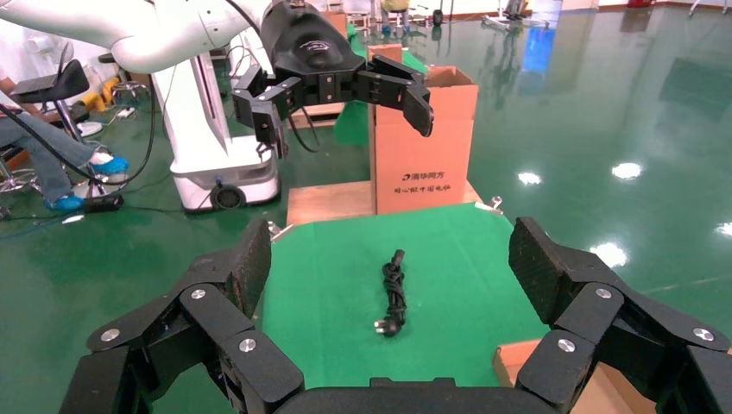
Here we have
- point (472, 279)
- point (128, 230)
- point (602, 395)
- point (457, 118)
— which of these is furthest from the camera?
point (128, 230)

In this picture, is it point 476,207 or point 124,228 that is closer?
point 476,207

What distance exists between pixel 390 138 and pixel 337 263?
69.2 cm

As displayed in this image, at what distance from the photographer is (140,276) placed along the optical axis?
162.2 cm

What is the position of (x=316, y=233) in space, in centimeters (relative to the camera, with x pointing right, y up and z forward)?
(-12.8, -5.5, 93.0)

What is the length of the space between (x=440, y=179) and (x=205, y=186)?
1.219m

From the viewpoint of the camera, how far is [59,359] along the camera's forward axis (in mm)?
1295

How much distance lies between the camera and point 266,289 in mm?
775

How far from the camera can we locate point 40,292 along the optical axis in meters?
1.555

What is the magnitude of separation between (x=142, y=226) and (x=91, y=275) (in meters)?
0.358

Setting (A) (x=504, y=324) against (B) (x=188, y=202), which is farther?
(B) (x=188, y=202)

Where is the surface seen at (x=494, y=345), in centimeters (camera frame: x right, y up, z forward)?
(21.6, -23.1, 64.5)

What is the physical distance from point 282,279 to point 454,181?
3.064 ft

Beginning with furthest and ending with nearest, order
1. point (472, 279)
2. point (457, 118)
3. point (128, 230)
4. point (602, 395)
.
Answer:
point (128, 230) > point (457, 118) > point (472, 279) > point (602, 395)

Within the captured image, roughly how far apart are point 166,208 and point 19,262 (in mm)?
651

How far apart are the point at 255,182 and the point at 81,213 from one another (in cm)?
99.2

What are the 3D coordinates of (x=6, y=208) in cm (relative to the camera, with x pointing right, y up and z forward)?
(-204.3, 1.6, 210.7)

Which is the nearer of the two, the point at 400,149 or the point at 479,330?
the point at 479,330

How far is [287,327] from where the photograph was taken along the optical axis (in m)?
0.695

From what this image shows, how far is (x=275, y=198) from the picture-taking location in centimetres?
207.9

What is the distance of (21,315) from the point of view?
1.458 m

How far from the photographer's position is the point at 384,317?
69.8cm

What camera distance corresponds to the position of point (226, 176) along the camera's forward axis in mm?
1948
